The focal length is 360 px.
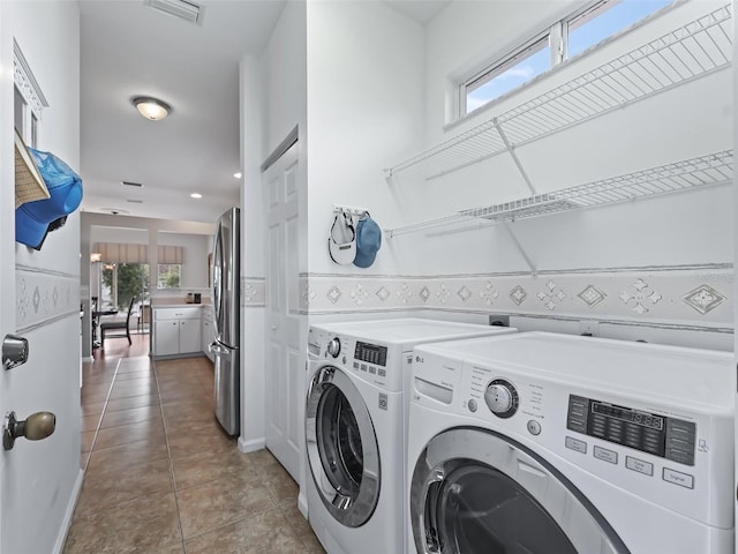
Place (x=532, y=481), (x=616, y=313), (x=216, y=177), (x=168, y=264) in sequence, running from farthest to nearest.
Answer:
(x=168, y=264), (x=216, y=177), (x=616, y=313), (x=532, y=481)

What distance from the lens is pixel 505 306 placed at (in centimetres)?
172

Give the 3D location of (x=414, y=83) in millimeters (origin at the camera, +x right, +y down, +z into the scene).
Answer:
(281, -1190, 2188)

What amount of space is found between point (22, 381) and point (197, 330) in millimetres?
5045

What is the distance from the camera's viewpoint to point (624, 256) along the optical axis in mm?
1315

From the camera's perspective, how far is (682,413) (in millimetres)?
528

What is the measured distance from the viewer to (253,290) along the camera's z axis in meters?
2.48

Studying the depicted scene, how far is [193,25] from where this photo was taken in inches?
88.1

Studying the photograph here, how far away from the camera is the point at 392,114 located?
2082 mm

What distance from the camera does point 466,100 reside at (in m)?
2.10

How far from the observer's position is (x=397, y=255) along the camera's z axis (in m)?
2.07

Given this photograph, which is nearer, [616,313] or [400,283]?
[616,313]

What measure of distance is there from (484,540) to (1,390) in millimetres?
1052

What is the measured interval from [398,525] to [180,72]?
3238 mm

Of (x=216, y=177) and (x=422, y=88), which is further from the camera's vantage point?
(x=216, y=177)

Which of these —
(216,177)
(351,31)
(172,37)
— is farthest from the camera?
(216,177)

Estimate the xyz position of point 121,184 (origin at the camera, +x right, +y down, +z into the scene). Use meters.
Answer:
(-3.70, -1.39, 5.31)

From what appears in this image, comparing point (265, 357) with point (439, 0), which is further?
point (265, 357)

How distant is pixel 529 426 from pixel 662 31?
56.3 inches

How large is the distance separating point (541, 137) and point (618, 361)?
1.07 metres

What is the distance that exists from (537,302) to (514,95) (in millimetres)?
990

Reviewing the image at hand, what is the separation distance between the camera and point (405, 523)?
1.11 metres

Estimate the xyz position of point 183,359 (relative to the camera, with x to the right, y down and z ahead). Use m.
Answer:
(-2.88, 1.28, 5.53)
